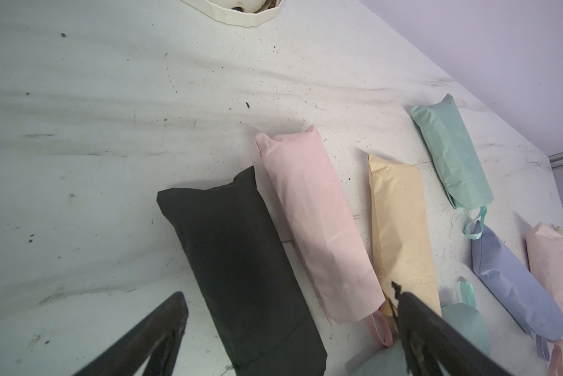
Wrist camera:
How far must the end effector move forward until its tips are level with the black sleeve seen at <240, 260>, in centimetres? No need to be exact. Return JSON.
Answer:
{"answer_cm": 5}
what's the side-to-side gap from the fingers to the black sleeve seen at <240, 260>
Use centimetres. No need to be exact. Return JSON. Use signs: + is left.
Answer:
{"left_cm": 4}
